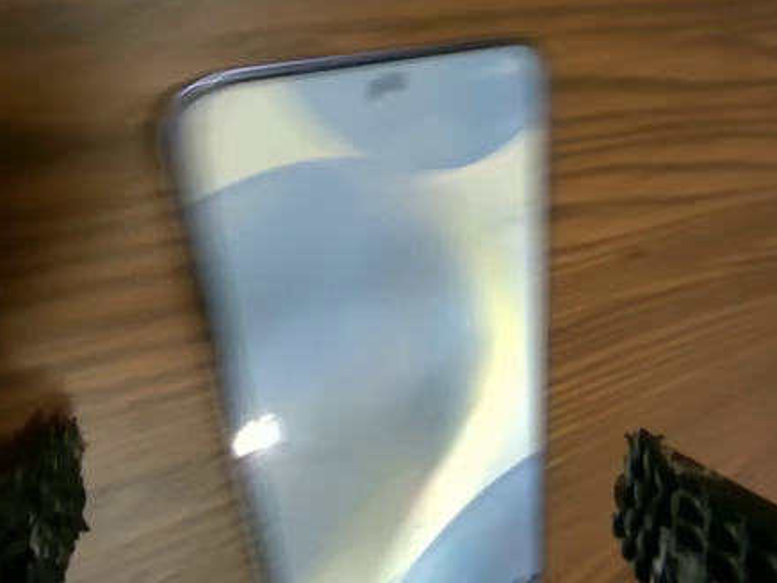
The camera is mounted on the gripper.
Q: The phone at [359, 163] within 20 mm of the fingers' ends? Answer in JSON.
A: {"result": false}
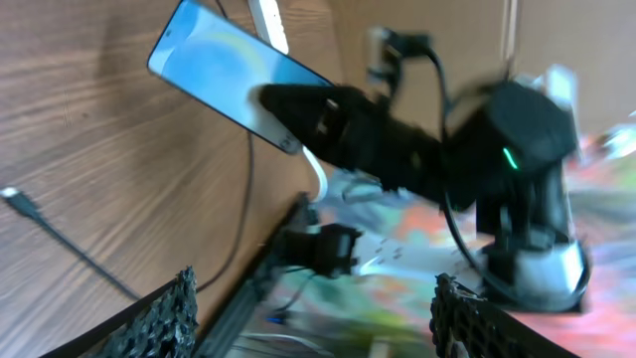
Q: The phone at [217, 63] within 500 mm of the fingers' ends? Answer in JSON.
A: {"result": true}
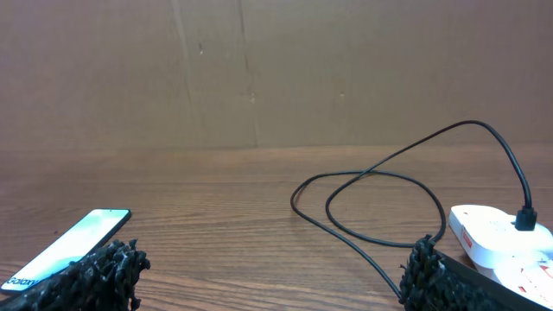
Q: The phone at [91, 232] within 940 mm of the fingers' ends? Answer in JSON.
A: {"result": true}
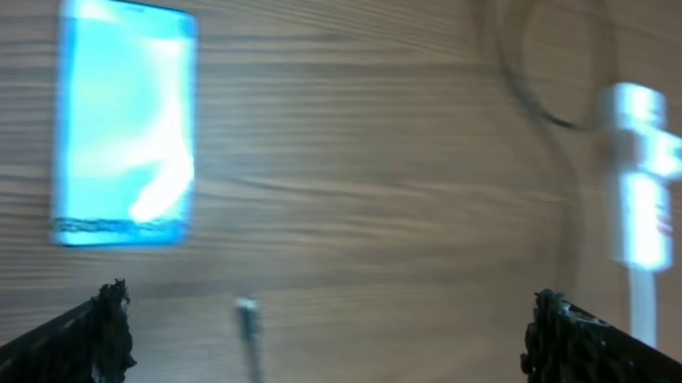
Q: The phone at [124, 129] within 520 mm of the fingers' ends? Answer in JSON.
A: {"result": true}
